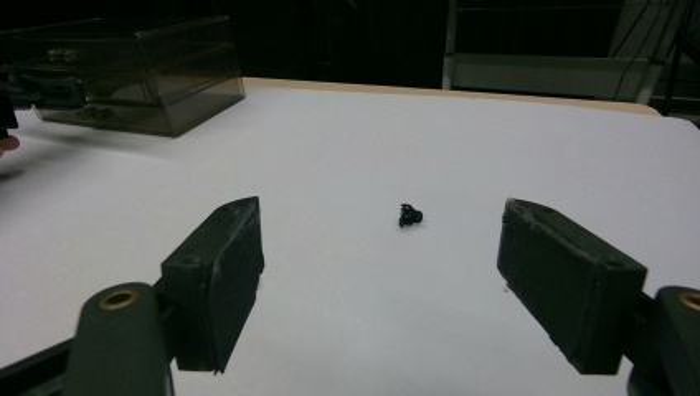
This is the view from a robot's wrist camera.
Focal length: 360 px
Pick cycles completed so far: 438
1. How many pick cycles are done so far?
438 pick cycles
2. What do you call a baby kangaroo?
A joey
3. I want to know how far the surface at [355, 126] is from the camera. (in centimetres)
~37.5 cm.
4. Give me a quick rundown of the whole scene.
A white tabletop has a tiny black part sitting on it, with two dark gripper fingers in the foreground on either side. A smoky transparent container is at the back left, part of another dark device pokes in at the left edge, and the background is mostly dark.
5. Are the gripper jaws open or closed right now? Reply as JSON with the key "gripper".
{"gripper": "open"}
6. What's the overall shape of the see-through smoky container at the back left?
Rectangular box
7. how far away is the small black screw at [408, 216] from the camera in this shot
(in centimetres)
~23.3 cm.
